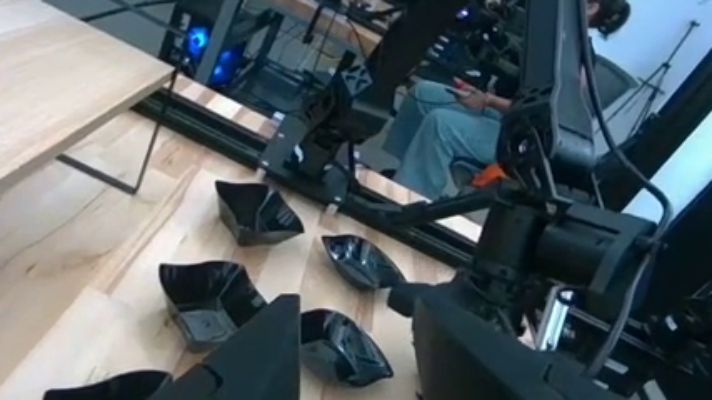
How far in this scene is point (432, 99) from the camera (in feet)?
8.225

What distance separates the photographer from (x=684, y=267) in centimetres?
275.2

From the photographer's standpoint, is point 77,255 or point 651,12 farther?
point 651,12

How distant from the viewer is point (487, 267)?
0.452 m

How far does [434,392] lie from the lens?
0.094 metres

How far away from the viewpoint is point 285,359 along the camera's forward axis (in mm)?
80

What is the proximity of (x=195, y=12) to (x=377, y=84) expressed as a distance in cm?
217.1

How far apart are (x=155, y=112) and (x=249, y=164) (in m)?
0.144

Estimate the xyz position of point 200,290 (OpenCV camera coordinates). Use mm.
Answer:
(-137, 80, 463)

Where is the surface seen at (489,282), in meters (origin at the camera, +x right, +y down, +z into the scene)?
(0.108, 0.068, 0.450)

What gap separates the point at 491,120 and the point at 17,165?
2.237 meters

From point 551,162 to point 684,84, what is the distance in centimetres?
30.7

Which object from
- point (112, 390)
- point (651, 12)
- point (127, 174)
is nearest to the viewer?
point (112, 390)

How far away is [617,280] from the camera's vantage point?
1.317 feet

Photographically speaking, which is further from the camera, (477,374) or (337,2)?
(337,2)

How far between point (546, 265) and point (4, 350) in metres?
0.404

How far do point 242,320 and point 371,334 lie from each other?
155 millimetres

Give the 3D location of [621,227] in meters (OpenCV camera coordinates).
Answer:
(0.190, 0.021, 0.404)

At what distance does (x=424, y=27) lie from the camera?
1.982 ft

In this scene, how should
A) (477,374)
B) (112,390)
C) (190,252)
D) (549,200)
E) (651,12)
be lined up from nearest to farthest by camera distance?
(477,374)
(112,390)
(549,200)
(190,252)
(651,12)

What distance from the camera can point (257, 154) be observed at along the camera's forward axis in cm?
74.4

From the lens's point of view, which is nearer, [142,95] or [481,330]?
[481,330]

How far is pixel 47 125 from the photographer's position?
0.334 meters
